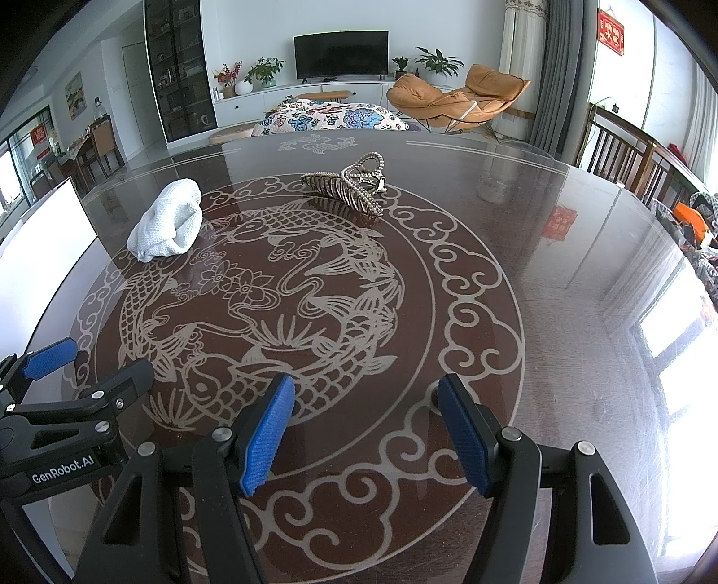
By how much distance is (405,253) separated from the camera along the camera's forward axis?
0.183m

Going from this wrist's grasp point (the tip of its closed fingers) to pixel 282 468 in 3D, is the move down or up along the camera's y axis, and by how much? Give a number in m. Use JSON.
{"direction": "down", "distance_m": 0.032}

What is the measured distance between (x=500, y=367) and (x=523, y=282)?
0.238 ft

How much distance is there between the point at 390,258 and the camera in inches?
7.07

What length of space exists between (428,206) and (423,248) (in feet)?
0.196

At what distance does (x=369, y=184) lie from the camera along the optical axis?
21.6 centimetres

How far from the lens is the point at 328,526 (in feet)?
0.281

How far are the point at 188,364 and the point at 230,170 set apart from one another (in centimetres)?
27.4

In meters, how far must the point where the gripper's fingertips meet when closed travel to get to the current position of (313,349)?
0.032

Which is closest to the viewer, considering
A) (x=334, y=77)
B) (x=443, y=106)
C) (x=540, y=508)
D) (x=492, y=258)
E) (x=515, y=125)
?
(x=540, y=508)

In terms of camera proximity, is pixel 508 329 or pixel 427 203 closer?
pixel 508 329

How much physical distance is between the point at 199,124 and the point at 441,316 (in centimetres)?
341.2

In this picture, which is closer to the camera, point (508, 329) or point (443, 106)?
point (508, 329)

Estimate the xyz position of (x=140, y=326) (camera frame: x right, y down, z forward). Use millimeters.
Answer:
(-155, 13, 146)

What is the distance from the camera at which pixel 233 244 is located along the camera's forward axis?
0.194m

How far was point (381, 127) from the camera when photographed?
614 millimetres

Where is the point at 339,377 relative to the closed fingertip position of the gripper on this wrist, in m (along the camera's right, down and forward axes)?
(-0.012, -0.004, 0.000)

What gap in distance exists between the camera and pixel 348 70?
189.5 centimetres

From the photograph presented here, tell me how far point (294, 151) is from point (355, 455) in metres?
0.357

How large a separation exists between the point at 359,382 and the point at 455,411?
0.049m

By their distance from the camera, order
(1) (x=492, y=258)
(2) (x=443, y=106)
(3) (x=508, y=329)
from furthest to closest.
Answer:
(2) (x=443, y=106) → (1) (x=492, y=258) → (3) (x=508, y=329)

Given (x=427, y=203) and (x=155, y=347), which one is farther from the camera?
(x=427, y=203)

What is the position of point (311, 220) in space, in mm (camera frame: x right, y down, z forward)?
(-41, -69, 208)

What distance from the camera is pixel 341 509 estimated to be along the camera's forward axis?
91 millimetres

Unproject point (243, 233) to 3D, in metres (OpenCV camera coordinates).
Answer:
(-0.097, -0.060, 0.203)

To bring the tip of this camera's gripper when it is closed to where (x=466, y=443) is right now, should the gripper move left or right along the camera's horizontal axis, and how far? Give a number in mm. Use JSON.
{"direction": "right", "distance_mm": 33}

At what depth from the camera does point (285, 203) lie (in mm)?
228
